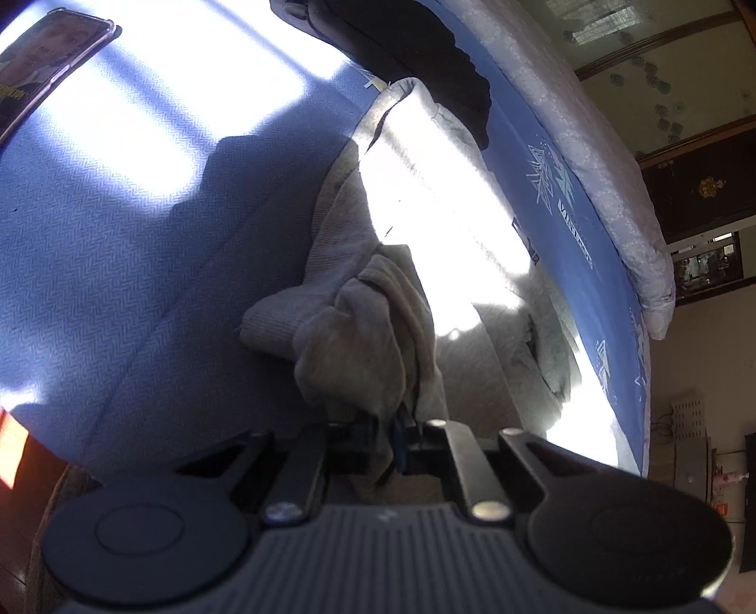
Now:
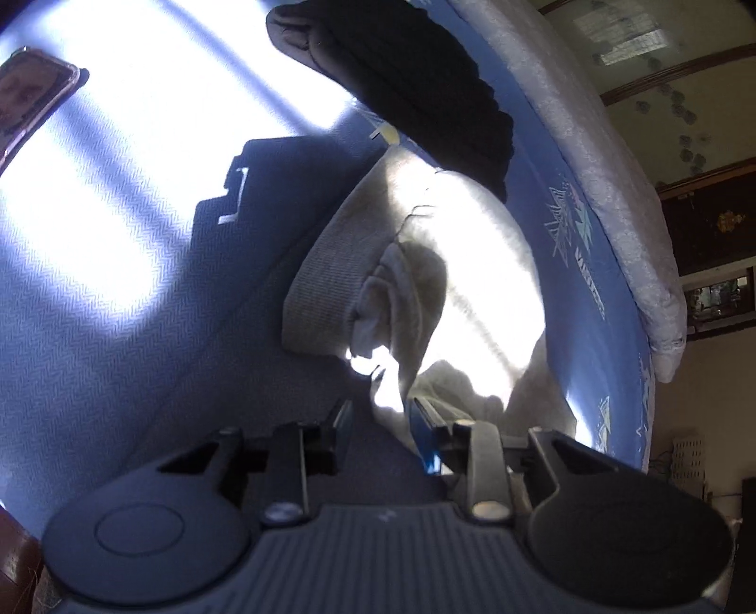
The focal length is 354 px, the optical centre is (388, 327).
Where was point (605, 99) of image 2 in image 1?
[579, 74]
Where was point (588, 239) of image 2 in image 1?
[569, 195]
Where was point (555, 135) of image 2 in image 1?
[531, 102]
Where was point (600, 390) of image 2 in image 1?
[595, 333]
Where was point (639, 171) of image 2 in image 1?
[616, 138]
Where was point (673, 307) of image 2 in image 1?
[659, 263]
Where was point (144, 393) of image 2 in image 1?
[178, 264]
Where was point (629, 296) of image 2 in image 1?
[615, 254]
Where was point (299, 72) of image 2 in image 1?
[300, 36]
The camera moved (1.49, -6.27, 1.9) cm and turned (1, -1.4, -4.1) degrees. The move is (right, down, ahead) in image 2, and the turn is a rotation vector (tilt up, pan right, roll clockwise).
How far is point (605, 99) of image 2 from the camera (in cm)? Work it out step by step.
Match in image 1: (579, 74)
Lens distortion: too large to triangulate
Estimated depth ≈ 141.3 cm
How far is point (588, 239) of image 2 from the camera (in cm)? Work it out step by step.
Match in image 1: (569, 195)
Lens distortion: too large to triangulate
Estimated depth ≈ 63.6 cm
